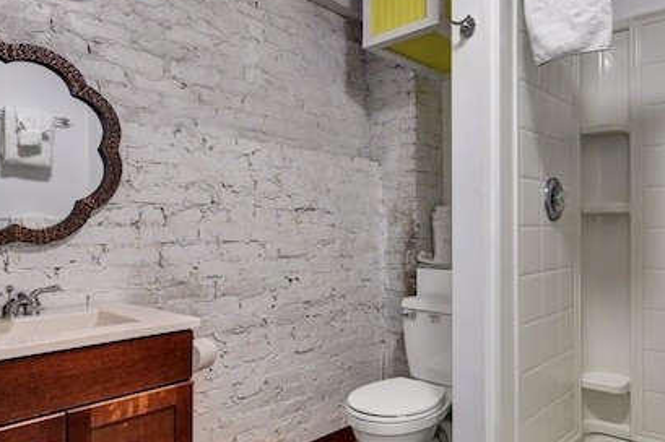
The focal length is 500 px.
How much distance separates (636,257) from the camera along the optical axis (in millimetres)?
2195

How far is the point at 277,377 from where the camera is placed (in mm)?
2332

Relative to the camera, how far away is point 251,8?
232 cm

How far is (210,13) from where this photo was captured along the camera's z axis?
219 centimetres

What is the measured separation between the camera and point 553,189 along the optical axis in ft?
6.39

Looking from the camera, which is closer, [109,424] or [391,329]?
[109,424]

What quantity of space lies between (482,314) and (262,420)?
1.18 metres

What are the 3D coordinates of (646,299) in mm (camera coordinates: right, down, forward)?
(1475, 370, 2169)

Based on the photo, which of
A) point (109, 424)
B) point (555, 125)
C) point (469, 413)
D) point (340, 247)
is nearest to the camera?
point (109, 424)

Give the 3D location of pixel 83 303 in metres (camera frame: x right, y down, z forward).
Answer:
(-0.83, 0.28, 1.81)

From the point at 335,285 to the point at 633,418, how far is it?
1581 mm

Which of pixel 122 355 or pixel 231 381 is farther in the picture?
pixel 231 381

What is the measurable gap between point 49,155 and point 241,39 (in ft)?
3.05

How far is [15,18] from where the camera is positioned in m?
1.74

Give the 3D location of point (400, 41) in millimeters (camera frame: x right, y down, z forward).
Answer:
(321, -813, 2290)

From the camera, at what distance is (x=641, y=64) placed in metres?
2.22

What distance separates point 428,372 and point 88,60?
6.01 feet

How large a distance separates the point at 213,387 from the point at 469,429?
1.05 meters

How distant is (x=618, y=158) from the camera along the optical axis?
229cm

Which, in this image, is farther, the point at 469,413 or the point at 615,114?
the point at 615,114

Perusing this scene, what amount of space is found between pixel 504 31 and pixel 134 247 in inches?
60.6

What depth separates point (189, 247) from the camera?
2082 mm

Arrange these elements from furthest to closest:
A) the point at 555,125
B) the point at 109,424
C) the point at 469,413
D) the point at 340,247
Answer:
the point at 340,247, the point at 555,125, the point at 469,413, the point at 109,424
